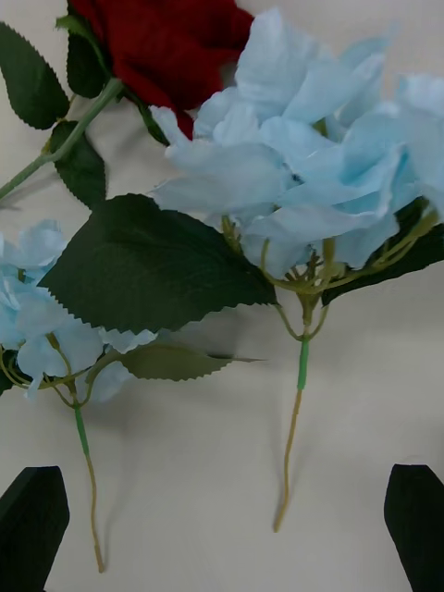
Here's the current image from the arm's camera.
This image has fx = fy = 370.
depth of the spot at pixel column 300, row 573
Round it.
approx. 10 inches

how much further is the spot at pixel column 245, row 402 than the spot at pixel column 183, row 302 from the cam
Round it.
approx. 5 inches

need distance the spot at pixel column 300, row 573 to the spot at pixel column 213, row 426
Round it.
approx. 5 inches

